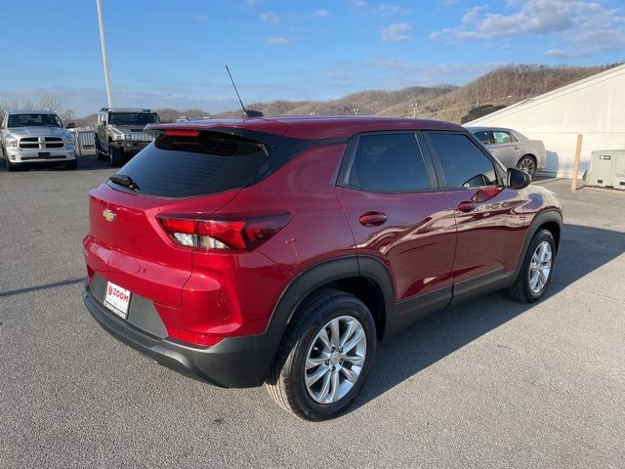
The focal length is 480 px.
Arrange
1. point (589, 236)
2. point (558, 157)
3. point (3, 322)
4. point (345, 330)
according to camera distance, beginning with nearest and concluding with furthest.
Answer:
point (345, 330) < point (3, 322) < point (589, 236) < point (558, 157)

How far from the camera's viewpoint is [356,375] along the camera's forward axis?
293cm

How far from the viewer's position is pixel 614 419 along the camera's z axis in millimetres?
2861

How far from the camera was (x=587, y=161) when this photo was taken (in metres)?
14.4

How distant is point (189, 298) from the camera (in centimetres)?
235

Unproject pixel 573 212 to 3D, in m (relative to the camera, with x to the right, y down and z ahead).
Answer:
(5.21, -0.44, 9.66)

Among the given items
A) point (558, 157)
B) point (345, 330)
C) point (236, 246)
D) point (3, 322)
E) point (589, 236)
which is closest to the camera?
point (236, 246)

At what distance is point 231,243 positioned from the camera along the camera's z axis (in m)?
2.33

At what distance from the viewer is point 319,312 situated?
8.68 feet

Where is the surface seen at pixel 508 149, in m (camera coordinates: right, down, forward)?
(5.45, -2.38, 13.47)

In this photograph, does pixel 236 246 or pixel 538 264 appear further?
pixel 538 264

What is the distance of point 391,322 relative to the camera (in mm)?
3158

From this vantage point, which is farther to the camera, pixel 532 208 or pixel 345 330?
pixel 532 208

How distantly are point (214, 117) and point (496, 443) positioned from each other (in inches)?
109

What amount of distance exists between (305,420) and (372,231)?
1169mm

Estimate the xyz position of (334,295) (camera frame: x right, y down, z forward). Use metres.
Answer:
(0.12, 0.35, 2.75)

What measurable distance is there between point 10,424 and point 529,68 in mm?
88399

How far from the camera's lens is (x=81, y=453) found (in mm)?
2467

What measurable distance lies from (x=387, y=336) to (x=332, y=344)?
0.56 m

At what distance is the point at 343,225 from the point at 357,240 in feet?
0.46

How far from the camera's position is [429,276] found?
11.0 feet

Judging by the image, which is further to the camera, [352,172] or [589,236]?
[589,236]

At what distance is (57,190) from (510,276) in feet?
35.9
